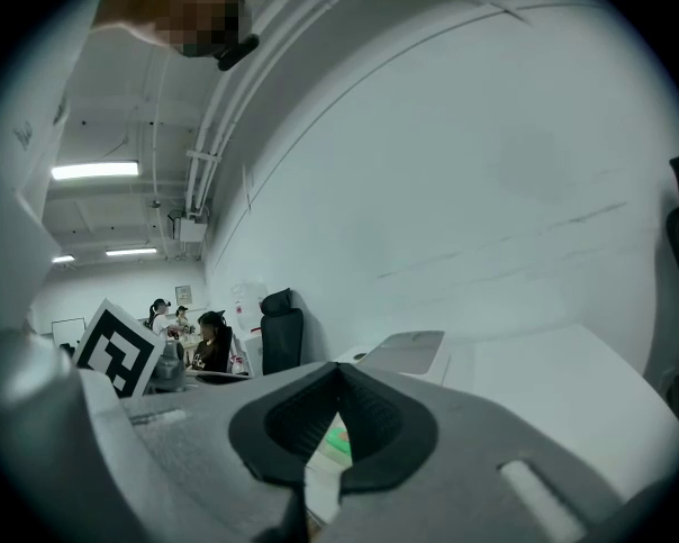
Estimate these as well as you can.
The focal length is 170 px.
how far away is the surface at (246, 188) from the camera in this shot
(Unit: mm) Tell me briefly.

From where the picture was taken, the surface at (246, 188) is about 1666 millimetres away.

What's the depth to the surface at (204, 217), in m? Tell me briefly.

The surface at (204, 217) sits 2.647 metres from the camera.

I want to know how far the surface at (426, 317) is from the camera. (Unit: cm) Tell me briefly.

The estimated depth of the surface at (426, 317) from the camera is 58.9 centimetres.

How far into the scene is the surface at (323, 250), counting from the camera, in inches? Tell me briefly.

Measured from the camera, the surface at (323, 250) is 36.7 inches away.

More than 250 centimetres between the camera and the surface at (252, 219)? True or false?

False

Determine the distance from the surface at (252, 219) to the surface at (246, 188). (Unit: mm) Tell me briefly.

The distance of the surface at (252, 219) from the surface at (246, 188) is about 454 millimetres.

